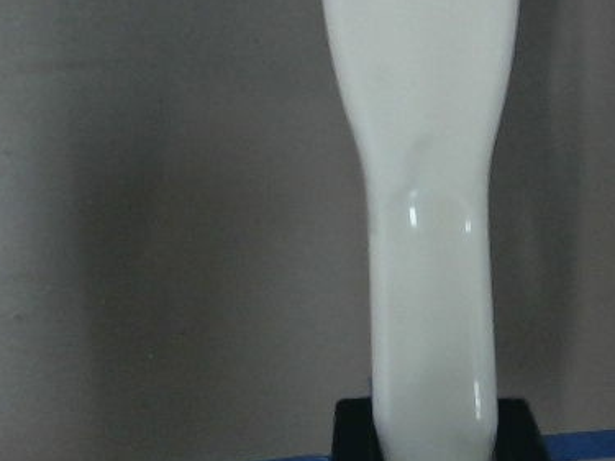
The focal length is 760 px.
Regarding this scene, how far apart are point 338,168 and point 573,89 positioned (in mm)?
72

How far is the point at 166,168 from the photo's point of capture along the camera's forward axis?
22.1cm

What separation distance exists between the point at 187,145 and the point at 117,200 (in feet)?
0.086

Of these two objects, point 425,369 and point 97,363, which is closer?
point 425,369

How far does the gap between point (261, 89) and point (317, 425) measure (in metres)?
0.105

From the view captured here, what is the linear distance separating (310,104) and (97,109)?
2.35 inches

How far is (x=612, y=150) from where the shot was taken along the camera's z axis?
0.706ft

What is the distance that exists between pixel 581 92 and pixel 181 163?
0.117m

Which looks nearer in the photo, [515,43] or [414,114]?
[414,114]

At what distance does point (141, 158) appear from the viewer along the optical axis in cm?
22.1

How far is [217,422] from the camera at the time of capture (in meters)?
0.242

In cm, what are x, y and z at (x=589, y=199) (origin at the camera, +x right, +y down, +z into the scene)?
(8.4, -0.9, 21.9)

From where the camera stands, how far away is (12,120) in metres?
0.219

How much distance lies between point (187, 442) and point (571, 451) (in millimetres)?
121

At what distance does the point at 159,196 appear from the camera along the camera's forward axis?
22.3 cm

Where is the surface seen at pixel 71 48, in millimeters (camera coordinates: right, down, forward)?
(-65, -50, 213)

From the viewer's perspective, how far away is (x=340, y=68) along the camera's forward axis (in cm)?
14.6

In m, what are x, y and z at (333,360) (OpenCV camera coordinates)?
(0.008, 0.039, 0.235)

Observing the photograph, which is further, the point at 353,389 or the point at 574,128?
the point at 353,389

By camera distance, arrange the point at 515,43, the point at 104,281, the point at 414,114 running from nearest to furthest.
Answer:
1. the point at 414,114
2. the point at 515,43
3. the point at 104,281

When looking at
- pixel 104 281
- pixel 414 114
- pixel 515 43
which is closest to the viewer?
pixel 414 114

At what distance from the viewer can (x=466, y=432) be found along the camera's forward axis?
14.0cm

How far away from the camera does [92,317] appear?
0.234 meters
